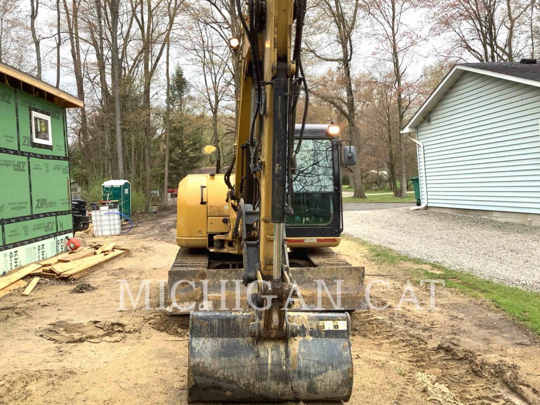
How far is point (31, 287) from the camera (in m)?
7.129
